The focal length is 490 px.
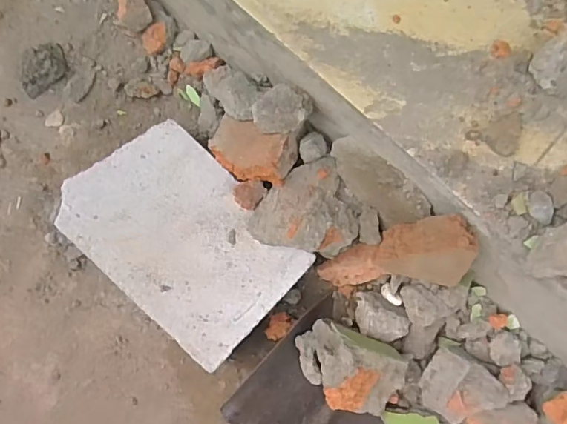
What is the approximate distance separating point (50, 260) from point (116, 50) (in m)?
0.31

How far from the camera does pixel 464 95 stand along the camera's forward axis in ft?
1.79

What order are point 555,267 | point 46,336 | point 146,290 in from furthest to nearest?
point 46,336 → point 146,290 → point 555,267

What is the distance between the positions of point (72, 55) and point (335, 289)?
50.2 centimetres

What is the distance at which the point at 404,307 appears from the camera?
2.194ft

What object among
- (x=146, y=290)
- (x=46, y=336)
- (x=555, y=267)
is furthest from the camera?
(x=46, y=336)

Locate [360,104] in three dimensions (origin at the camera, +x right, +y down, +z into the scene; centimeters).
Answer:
(8.5, -11.8, 54.1)

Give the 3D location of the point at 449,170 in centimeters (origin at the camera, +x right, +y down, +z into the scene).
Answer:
(18.0, -4.5, 53.4)

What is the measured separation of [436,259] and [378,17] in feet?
0.92

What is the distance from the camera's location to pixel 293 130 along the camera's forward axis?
580 mm

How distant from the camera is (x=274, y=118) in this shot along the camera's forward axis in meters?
0.58

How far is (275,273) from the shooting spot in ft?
2.03

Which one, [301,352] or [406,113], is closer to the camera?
[406,113]

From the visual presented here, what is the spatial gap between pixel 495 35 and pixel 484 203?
0.619 ft

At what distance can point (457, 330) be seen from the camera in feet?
2.21

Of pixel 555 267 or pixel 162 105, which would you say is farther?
pixel 162 105

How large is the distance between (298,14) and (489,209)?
0.30m

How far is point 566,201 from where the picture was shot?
52.3 centimetres

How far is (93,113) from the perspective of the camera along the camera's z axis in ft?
2.28

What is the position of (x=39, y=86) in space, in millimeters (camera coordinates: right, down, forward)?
(-339, -175, 683)

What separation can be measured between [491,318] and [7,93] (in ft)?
2.43

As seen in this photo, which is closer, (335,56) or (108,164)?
(335,56)

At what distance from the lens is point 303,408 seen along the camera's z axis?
64.9 centimetres
